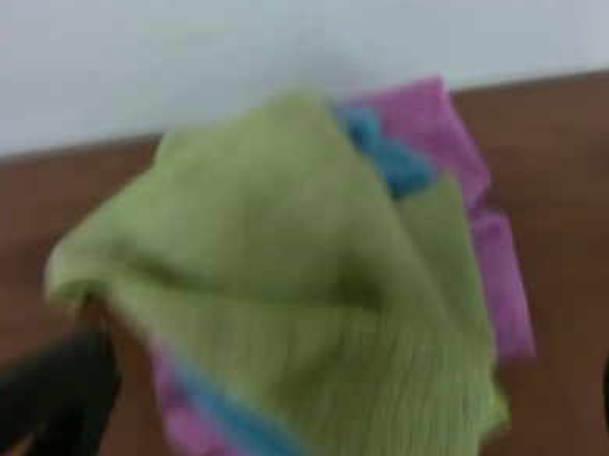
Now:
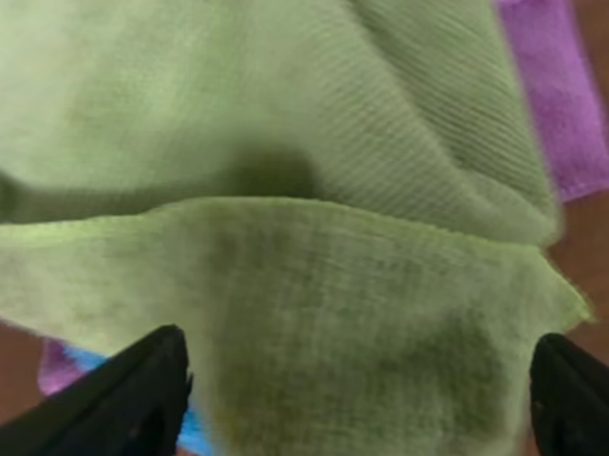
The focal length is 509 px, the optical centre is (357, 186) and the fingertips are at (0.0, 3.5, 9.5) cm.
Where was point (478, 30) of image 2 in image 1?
[461, 243]
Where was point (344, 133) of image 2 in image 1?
[397, 283]
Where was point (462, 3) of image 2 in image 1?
[455, 234]
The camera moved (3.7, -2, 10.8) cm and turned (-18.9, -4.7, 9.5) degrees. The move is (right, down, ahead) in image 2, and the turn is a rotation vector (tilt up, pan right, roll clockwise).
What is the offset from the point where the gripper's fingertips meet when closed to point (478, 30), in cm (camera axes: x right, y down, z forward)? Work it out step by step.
In image 1: (461, 243)
Lens distortion: small, but there's too little parallax to triangulate reliably
Depth by eye: about 12.4 cm
Right of the camera = (x - centre x) * depth / focal length = (478 - 357) * 12.4 / 509 = 2.9 cm
Down from the camera = (y - centre y) * depth / focal length = (30 - 186) * 12.4 / 509 = -3.8 cm
From the fingertips = (right, down, depth) - fingertips = (2.9, -3.8, 12.4) - (0.0, 3.5, 9.5) = (2.9, -7.3, 2.9) cm
Would closing now pinch that exact spot? no
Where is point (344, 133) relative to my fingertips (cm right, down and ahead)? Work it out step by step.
In image 1: (397, 283)
Lens distortion: small
Corrected for the turn = (397, 283) rotated by (18.9, 4.7, -9.5) degrees = (441, 103)
Shift in x = 441 - 344 = 97 px
Pixels from centre = 441 - 357 = 84 px
Depth = (focal length * move right - pixels from centre * move ahead) / shift = (509 * 3.7 - 84 * 10.8) / 97 = (1883.3 - 907.2) / 97 = 976.1 / 97 = 10.1 cm
Right of the camera = (x - centre x) * depth / focal length = (344 - 357) * 10.1 / 509 = -0.3 cm
Down from the camera = (y - centre y) * depth / focal length = (133 - 186) * 10.1 / 509 = -1.1 cm
From the fingertips = (right, down, depth) - fingertips = (-0.3, -1.1, 10.1) - (0.0, 3.5, 9.5) = (-0.3, -4.6, 0.6) cm
Would closing now pinch that exact spot? no
